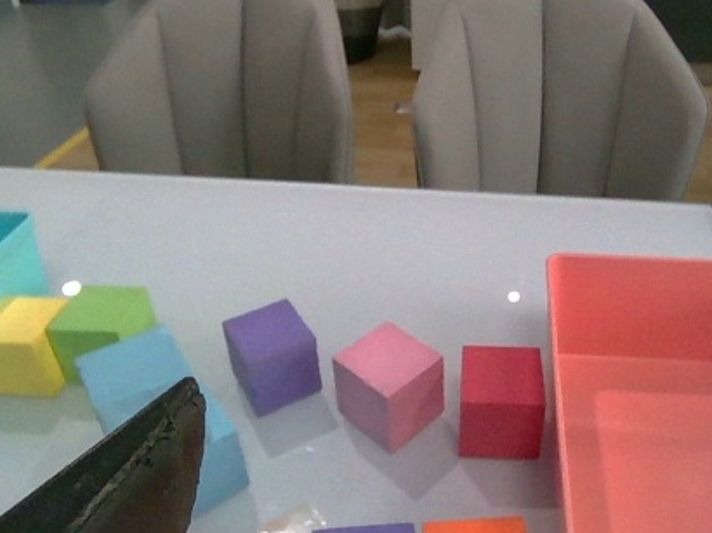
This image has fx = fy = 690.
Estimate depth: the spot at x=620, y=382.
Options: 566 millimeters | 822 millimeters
566 millimeters
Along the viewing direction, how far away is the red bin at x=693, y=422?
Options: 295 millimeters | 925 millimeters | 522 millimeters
522 millimeters
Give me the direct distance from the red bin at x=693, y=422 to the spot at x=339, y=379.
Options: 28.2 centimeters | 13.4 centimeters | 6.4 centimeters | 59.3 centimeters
28.2 centimeters
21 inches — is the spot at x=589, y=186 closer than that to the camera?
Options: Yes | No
No
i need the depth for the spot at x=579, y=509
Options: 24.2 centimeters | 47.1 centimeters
47.1 centimeters
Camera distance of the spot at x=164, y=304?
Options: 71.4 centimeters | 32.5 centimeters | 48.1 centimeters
71.4 centimeters
